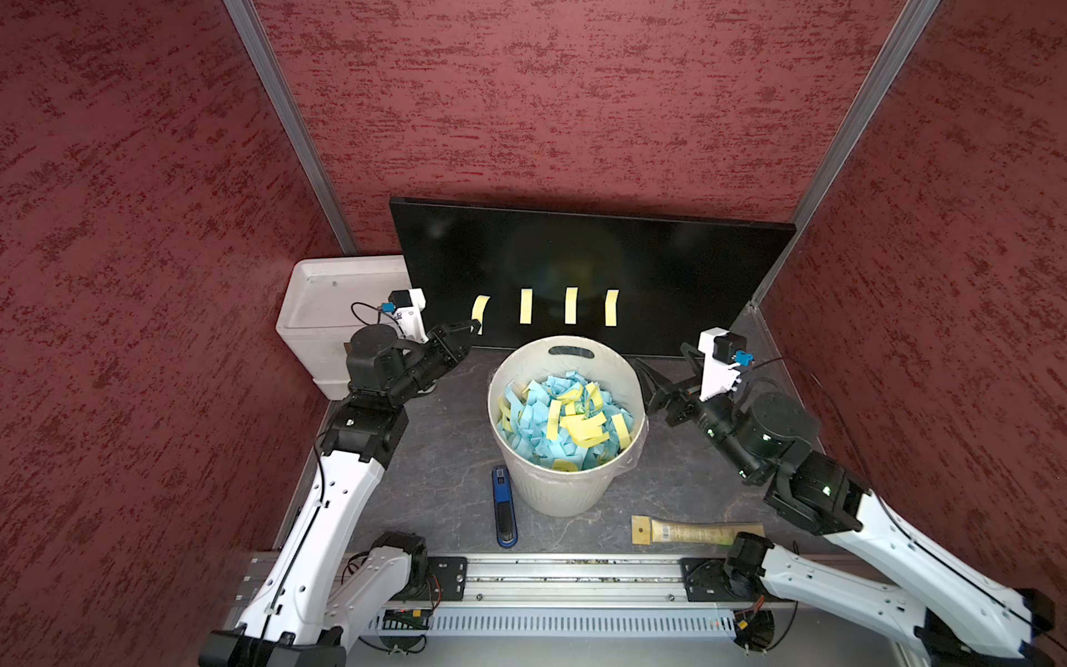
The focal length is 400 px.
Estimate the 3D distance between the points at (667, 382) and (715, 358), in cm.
6.7
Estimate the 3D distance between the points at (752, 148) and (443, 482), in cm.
102.0
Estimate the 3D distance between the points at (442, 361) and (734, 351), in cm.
40.2
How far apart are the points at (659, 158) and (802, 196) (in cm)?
39.3
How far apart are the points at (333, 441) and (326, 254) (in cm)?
70.0
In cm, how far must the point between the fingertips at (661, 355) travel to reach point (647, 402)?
8.5
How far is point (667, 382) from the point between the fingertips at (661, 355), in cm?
9.2
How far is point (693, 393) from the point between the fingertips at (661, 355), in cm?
10.4
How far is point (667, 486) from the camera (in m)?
0.87
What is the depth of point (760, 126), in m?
0.88
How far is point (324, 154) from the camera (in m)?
0.94
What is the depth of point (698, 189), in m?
1.00
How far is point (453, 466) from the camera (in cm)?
89.5
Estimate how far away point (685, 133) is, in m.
0.89
